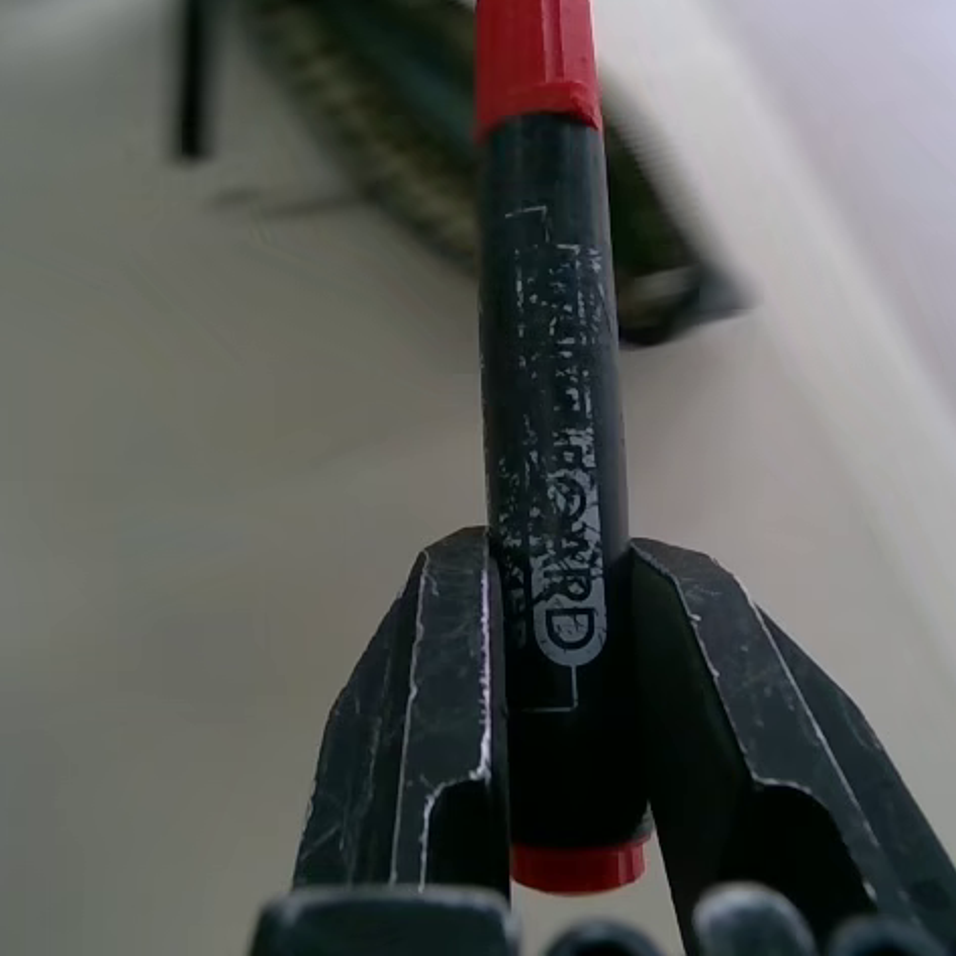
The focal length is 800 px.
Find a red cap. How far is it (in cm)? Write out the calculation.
Location: (538, 49)
Edge pixels: (475, 63), (594, 57)
Span in pixels = √((594 - 475)² + (63 - 57)²) = 119 px
True span ≈ 1.6 cm
Distance = focal length × true span / span in pixels = 800 × 1.6 / 119 = 10.8 cm
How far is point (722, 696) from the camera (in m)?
0.06
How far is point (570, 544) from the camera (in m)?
0.09
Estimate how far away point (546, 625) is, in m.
0.08
